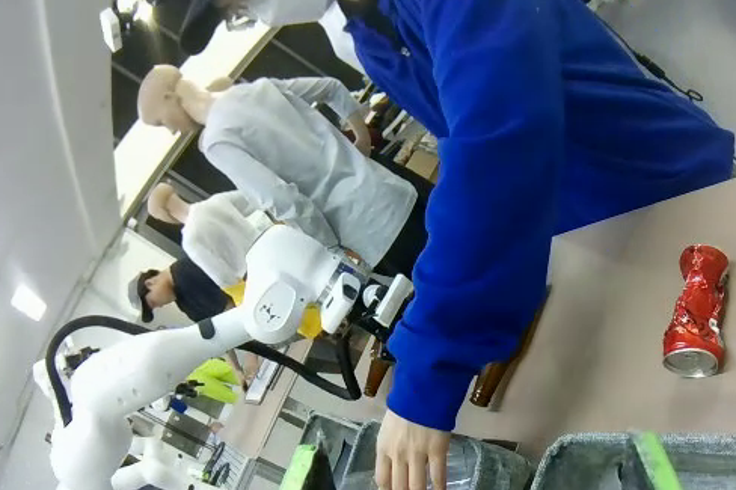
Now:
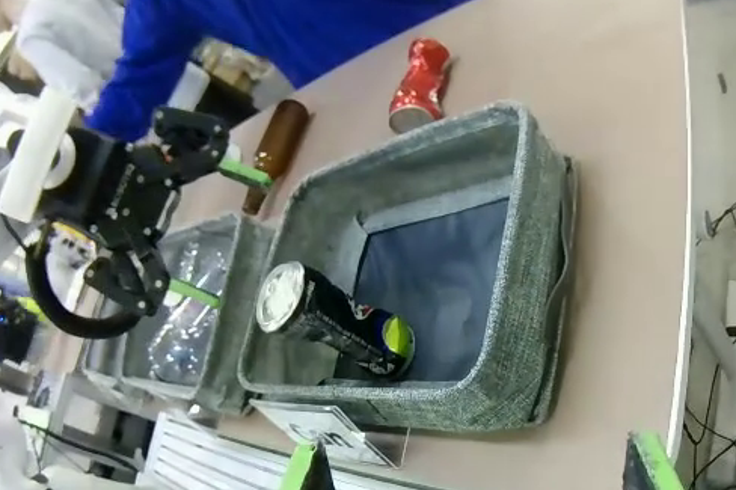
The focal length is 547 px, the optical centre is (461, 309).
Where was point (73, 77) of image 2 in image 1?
[268, 191]
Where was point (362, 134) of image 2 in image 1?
[617, 341]
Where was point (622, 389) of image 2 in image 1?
out of view
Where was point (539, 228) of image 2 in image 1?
out of view
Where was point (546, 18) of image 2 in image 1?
out of view
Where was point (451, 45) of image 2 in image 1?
[725, 241]
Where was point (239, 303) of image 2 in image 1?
out of view
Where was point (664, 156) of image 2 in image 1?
out of view
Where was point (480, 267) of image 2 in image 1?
out of view
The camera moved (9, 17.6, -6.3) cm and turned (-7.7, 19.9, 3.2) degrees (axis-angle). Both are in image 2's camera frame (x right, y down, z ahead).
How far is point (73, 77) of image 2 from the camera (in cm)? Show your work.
Same point in image 1: (268, 191)
Lens distortion: too large to triangulate
Depth by eye ~ 103.9 cm
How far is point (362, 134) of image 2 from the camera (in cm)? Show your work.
Same point in image 1: (617, 341)
Lens distortion: too large to triangulate
Depth by eye ~ 67.7 cm
